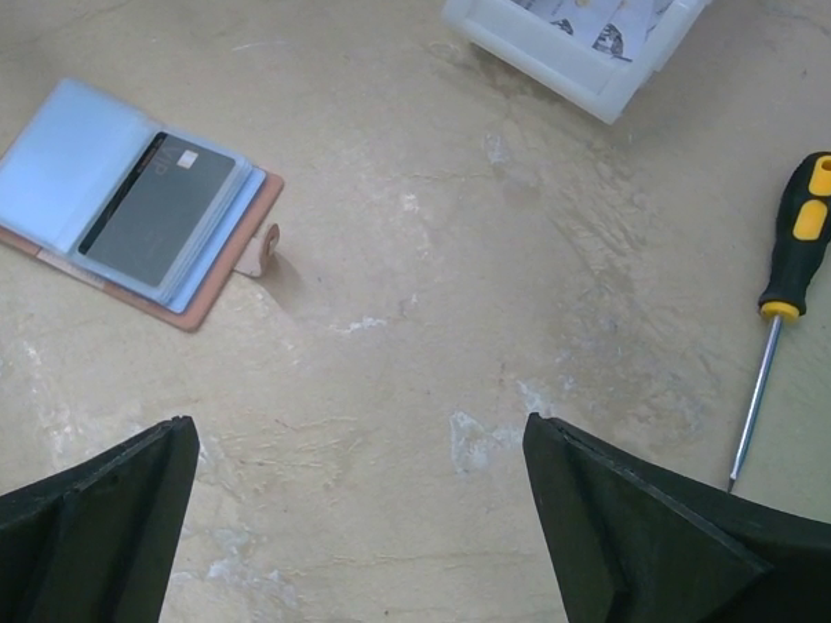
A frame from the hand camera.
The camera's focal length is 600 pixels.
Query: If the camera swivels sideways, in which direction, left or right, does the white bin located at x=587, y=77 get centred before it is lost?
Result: right
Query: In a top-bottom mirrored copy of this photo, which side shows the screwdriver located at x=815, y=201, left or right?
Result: right
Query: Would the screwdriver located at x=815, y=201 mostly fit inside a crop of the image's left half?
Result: no
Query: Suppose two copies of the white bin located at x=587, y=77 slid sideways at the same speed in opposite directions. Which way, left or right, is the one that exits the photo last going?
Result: left
